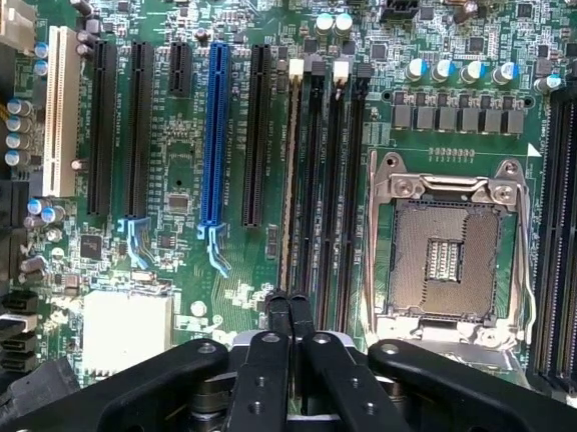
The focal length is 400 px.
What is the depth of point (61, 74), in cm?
19.5
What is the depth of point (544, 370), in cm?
18.7
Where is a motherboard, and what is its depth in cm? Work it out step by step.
Pixel: (318, 126)
Opposite edges: (13, 169), (547, 169)
Size in pixels = 547 − 13 = 534 px
Real size ≈ 27.4 cm
Depth = focal length × real size ÷ size in pixels = 400 × 27.4 ÷ 534 = 20.5 cm
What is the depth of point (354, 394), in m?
0.08
